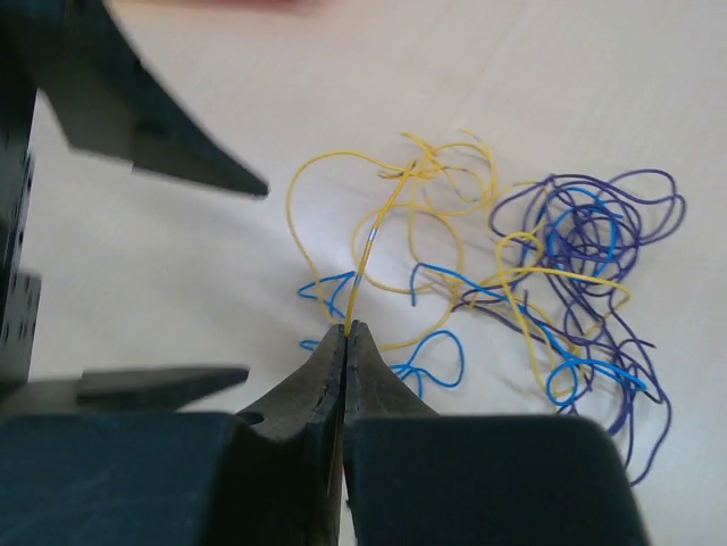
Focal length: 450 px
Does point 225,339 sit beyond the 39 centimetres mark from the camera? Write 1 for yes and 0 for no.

0

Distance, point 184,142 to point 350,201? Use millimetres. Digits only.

153

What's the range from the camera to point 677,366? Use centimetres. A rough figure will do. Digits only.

25

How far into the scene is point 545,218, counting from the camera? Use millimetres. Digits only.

282

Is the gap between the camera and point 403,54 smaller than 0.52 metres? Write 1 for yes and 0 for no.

1

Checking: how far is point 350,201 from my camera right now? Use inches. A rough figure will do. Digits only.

12

